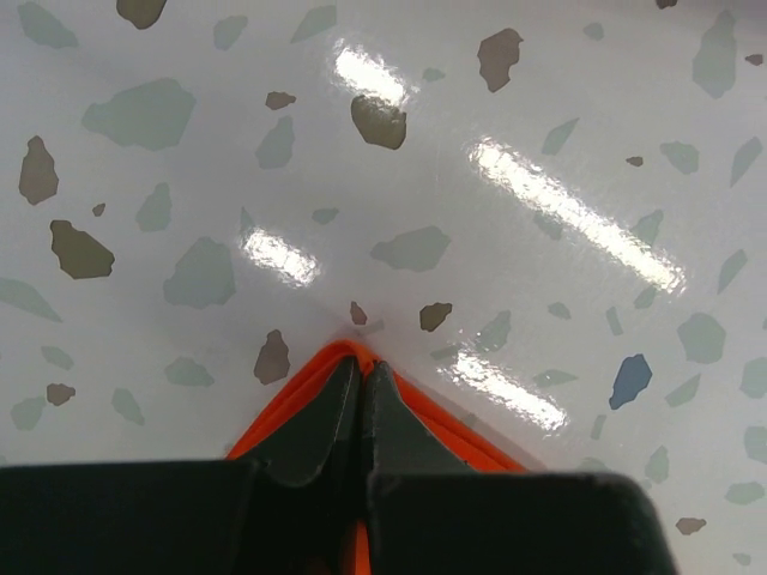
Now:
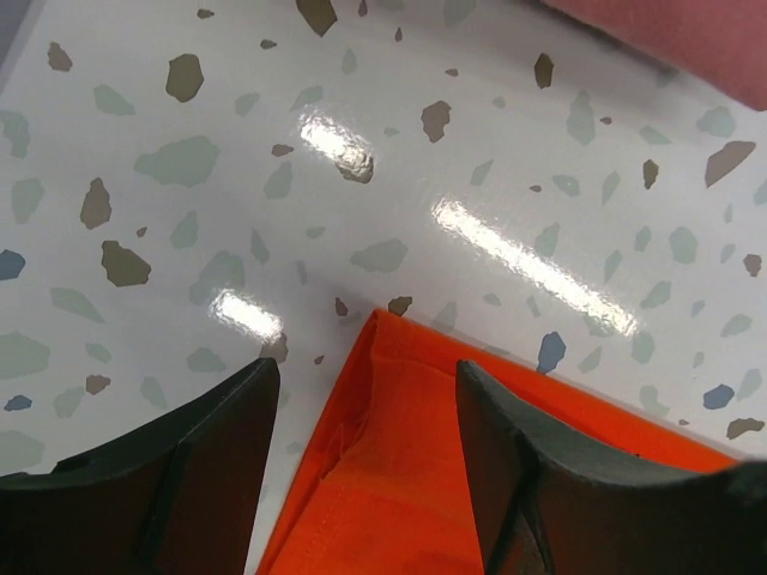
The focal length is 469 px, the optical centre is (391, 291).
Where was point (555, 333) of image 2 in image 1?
[639, 356]
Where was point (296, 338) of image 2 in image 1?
[300, 350]
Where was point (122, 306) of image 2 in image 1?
[82, 303]
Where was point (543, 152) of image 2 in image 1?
[652, 108]
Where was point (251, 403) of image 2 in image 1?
on the gripper
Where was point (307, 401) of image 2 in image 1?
hidden
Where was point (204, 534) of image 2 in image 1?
on the gripper
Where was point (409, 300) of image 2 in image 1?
[448, 307]
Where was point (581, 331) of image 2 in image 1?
[676, 354]
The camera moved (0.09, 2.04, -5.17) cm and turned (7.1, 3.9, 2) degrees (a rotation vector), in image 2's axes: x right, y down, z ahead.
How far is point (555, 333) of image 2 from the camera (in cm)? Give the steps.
In image 1: (639, 356)
Lens distortion: small
Without the rotation = (639, 356) rotated by (-7.1, -3.9, -2) degrees = (608, 405)
Shift in y = 405 - 333 = 72 px
Pixels from centre = 405 - 291 = 114 px
Depth = (focal length · move down - pixels from centre · move ahead) / shift = (469 · 2.04 - 114 · (-5.17)) / 72 = (956.76 - (-589.38)) / 72 = 1546.14 / 72 = 21.5 cm
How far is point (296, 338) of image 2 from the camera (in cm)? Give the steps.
In image 1: (300, 350)
Lens distortion: small
Without the rotation = (300, 350) rotated by (-7.1, -3.9, -2) degrees = (267, 416)
Shift in y = 416 - 338 = 78 px
Pixels from centre = 416 - 291 = 125 px
Depth = (focal length · move down - pixels from centre · move ahead) / shift = (469 · 2.04 - 125 · (-5.17)) / 78 = (956.76 - (-646.25)) / 78 = 1603.01 / 78 = 20.6 cm
